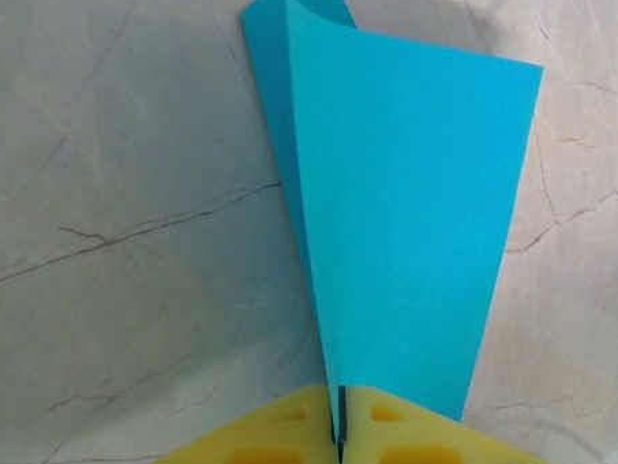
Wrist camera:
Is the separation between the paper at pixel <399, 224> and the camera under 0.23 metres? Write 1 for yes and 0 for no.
1
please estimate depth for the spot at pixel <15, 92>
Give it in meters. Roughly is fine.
0.07 metres
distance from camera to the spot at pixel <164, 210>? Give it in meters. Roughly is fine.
0.09 metres
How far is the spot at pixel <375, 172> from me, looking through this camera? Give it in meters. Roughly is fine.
0.11 metres
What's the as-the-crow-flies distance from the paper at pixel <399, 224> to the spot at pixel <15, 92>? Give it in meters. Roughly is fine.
0.08 metres
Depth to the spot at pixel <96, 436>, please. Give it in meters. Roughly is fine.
0.10 metres
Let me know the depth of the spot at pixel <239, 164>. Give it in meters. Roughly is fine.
0.10 metres
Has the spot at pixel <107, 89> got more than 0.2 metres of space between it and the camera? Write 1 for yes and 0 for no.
0
